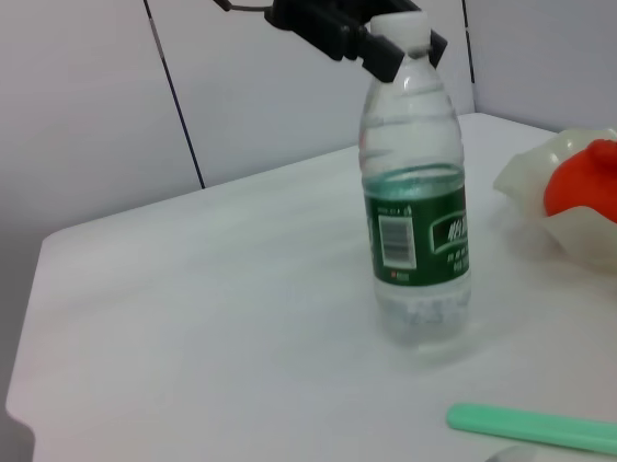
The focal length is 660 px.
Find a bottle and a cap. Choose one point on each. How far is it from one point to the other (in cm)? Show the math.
Bottle: pixel (412, 172), depth ≈ 37.3 cm
Cap: pixel (408, 30), depth ≈ 36.4 cm
Gap in the image plane ≈ 7.7 cm
Depth gap = 37.3 - 36.4 = 0.9 cm
Total distance = √(gap in the image plane² + depth gap²) = √(7.7² + 0.9²) = 7.8 cm
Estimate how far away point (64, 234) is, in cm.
79.9
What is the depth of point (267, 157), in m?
0.901
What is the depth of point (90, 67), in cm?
78.9
